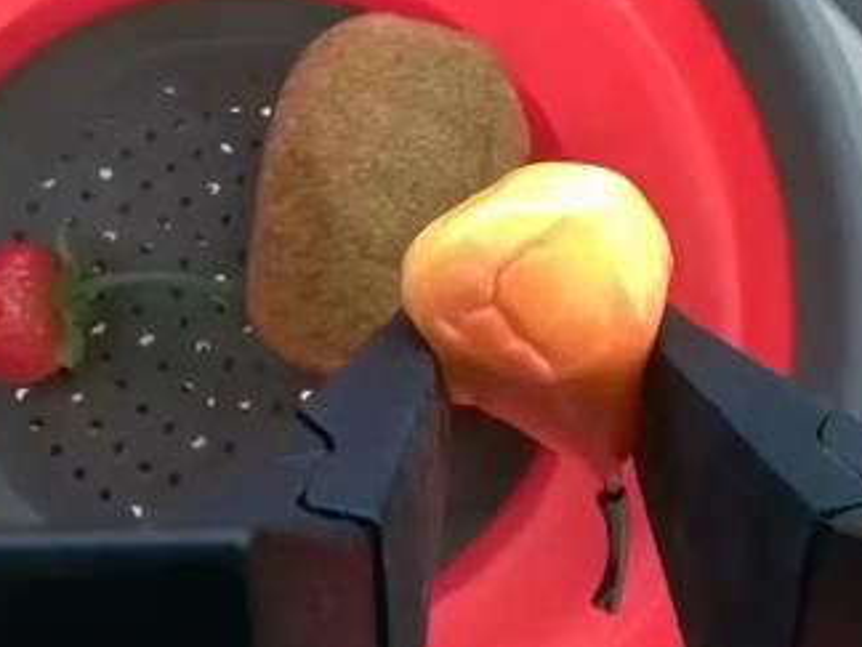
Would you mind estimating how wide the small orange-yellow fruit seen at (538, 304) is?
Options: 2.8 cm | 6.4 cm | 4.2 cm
2.8 cm
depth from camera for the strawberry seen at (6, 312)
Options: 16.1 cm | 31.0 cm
16.1 cm
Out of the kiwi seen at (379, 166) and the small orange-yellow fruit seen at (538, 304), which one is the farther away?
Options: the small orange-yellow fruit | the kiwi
the kiwi
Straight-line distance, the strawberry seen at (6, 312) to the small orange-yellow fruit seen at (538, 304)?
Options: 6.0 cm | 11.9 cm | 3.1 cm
11.9 cm
